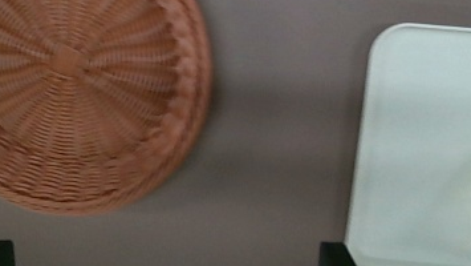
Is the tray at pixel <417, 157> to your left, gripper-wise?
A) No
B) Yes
A)
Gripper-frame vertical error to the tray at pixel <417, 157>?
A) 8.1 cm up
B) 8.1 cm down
B)
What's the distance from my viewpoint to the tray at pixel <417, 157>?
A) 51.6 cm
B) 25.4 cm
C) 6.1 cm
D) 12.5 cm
A)
